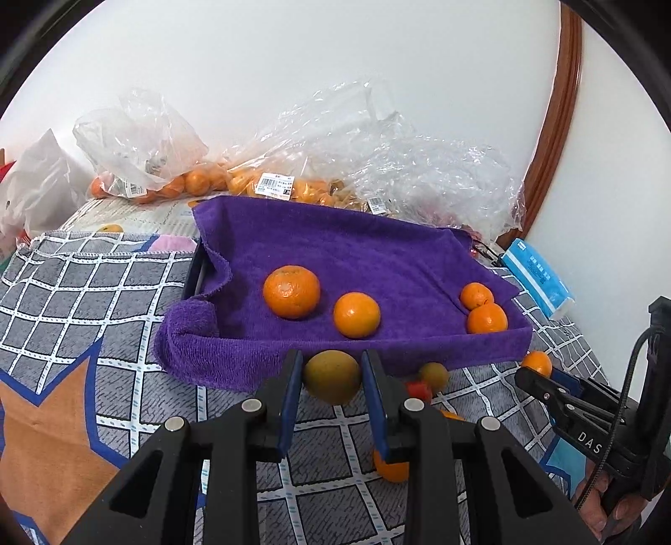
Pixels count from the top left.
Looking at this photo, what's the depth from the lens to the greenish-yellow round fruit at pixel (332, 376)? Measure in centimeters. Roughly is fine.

~11 cm

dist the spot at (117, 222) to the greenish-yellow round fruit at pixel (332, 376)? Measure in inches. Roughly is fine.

~12 in

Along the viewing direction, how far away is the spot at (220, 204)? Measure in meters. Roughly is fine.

~0.25 m

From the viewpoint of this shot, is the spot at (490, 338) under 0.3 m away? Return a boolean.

true

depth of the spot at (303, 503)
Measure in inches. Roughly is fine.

~4 in

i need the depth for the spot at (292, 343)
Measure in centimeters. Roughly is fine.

~14 cm

